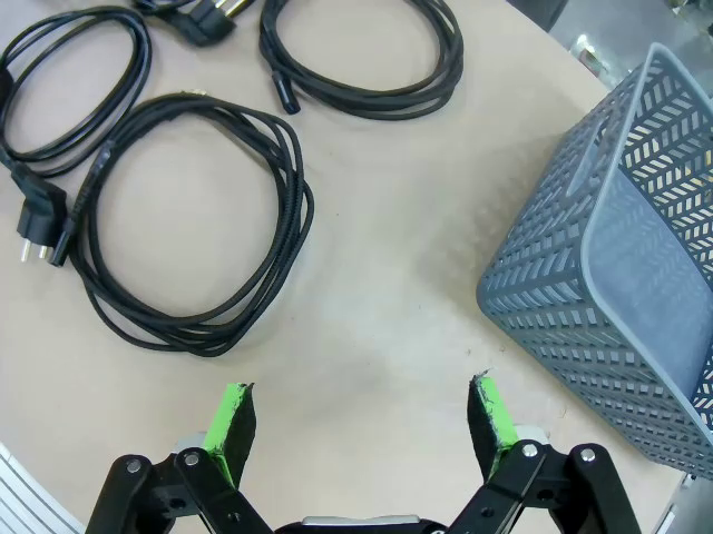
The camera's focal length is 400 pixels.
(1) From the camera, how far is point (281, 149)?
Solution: 24.4cm
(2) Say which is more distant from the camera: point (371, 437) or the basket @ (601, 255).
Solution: The basket @ (601, 255)
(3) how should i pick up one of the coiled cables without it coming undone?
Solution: grip several strands of the coil together and lift it gently so the loops stay bundled.
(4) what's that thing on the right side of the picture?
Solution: it's a grey-blue plastic basket with slotted sides.
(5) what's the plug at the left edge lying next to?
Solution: it's lying right next to the big coil of black cable.
